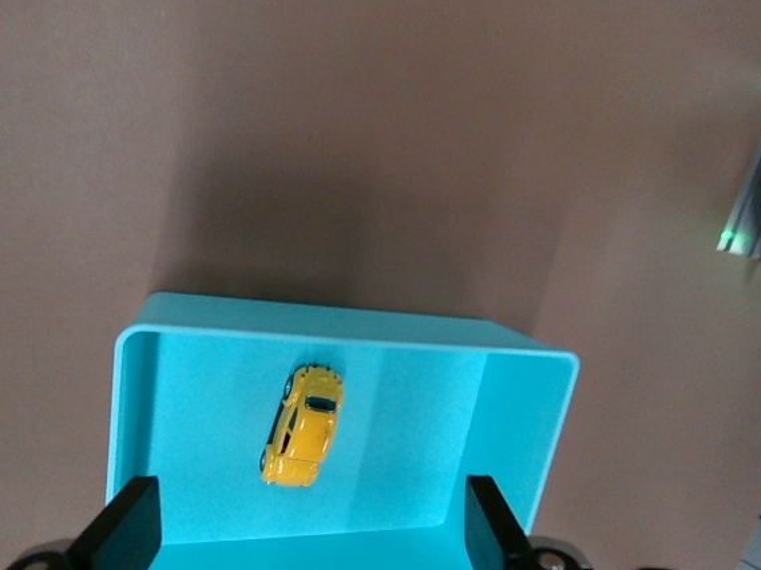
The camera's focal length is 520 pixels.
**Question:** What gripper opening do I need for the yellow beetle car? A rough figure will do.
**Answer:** Roughly 5 centimetres

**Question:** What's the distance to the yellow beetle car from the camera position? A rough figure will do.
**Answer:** Roughly 40 centimetres

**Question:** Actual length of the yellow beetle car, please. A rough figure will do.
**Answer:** Roughly 10 centimetres

